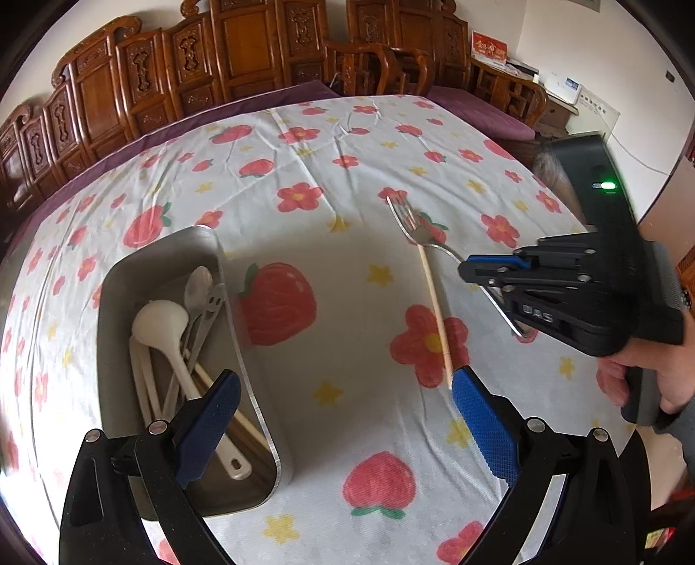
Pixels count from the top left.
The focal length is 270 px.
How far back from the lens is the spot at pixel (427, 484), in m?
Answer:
The camera is 0.147 metres from the spot at pixel (427, 484).
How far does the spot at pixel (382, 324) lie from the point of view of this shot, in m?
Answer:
Looks like 0.212 metres.
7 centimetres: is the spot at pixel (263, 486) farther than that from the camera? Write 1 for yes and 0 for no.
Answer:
1
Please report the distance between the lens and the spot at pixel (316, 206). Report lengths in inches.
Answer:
Depth: 11.1 inches.
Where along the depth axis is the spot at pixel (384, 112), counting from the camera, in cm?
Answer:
That's 44.9 centimetres.
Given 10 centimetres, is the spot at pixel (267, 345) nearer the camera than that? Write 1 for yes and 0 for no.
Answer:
0
